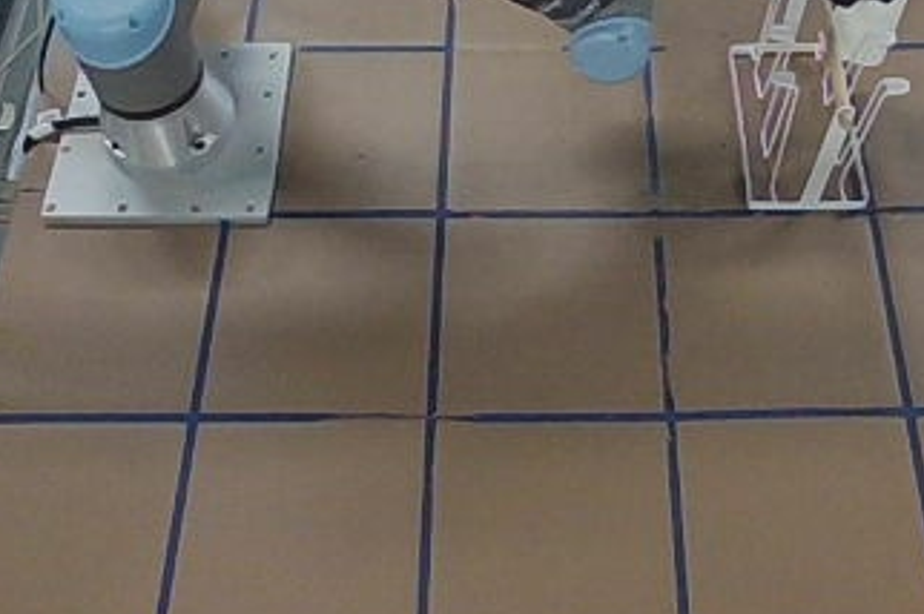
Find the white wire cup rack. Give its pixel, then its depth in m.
(799, 150), 1.207 m
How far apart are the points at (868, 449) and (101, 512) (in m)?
0.745
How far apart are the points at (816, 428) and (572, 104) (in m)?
0.471
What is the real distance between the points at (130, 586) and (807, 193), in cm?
79.5
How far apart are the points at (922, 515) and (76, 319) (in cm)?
88.0
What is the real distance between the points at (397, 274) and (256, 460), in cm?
24.4
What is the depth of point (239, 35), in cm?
130.3
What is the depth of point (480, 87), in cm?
126.9
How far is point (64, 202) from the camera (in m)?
1.178
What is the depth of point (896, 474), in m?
1.028
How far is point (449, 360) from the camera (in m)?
1.093
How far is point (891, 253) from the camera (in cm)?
115.0
